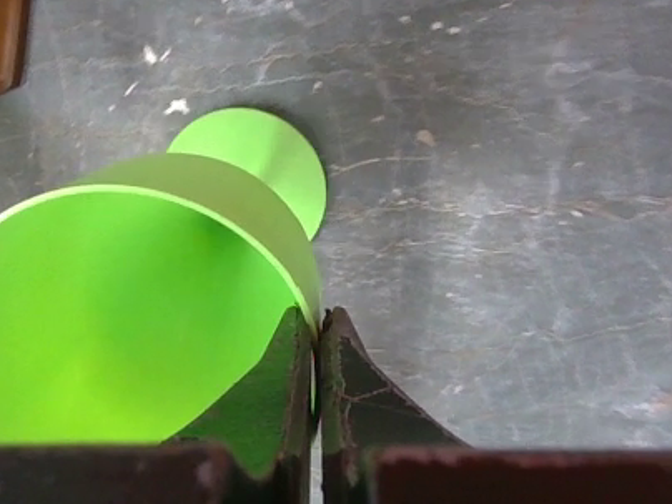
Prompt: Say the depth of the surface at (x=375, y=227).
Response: 30.0cm, roughly.

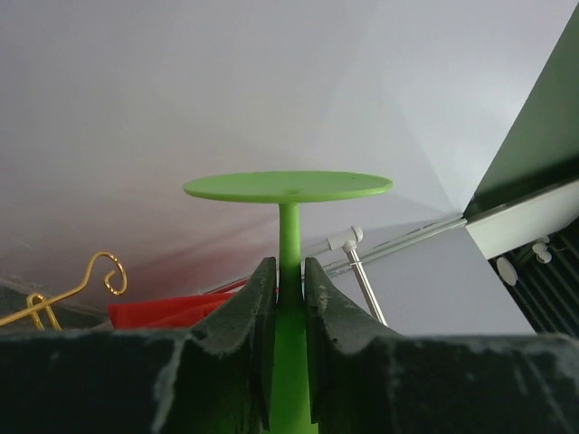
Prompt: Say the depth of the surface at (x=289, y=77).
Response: 42.0cm, roughly.

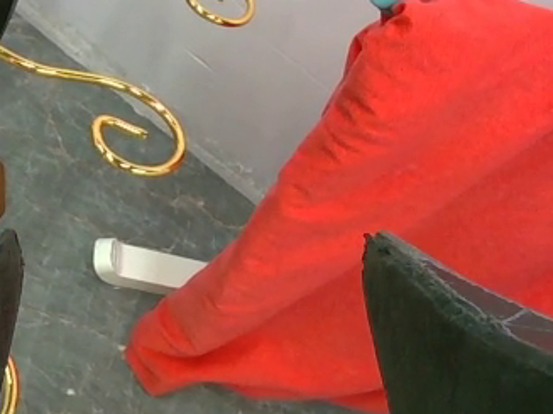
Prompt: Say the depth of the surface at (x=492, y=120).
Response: 30.1cm, roughly.

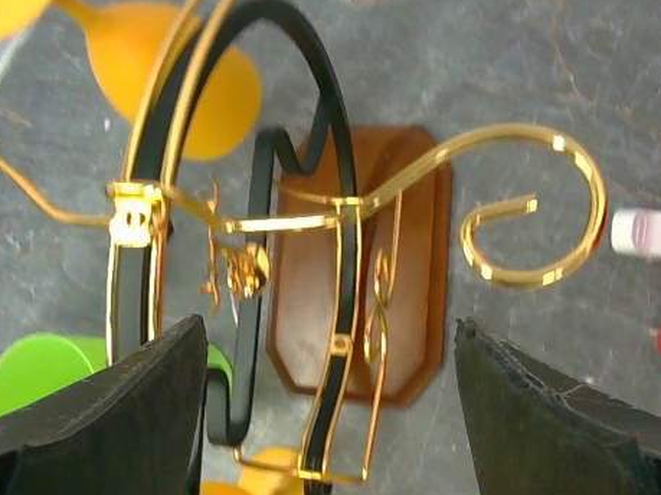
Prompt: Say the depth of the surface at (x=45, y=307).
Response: 52.9cm, roughly.

